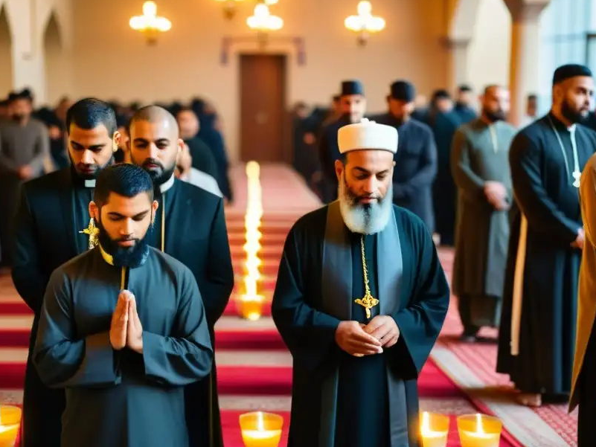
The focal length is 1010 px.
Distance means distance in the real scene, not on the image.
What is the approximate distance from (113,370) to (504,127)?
5321 mm

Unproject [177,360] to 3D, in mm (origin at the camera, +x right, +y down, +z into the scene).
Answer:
(-374, 425, 3148)

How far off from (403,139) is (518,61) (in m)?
6.21

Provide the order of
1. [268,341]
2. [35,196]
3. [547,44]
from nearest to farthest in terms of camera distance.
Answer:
[35,196], [268,341], [547,44]

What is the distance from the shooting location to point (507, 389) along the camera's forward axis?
6279 millimetres

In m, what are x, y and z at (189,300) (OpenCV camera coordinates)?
(-0.35, 0.25, 3.26)

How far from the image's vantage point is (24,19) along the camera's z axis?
16.7 metres

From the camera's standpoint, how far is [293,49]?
22101 millimetres

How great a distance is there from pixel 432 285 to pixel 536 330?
241 cm

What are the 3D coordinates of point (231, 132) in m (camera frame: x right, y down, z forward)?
(-1.49, -2.06, 22.81)

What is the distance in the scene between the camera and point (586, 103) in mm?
5601

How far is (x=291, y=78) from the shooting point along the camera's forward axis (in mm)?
22270

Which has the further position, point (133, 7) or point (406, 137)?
point (133, 7)

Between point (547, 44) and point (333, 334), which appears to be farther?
point (547, 44)

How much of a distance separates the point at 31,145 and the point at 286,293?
304 inches

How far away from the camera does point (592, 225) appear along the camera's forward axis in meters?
4.51

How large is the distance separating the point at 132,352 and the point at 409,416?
105 centimetres

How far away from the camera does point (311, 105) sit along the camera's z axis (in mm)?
22497

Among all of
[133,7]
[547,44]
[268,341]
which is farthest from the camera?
[133,7]

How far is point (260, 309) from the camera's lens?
795cm

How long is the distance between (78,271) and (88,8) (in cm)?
1938

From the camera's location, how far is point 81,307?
3.16 meters
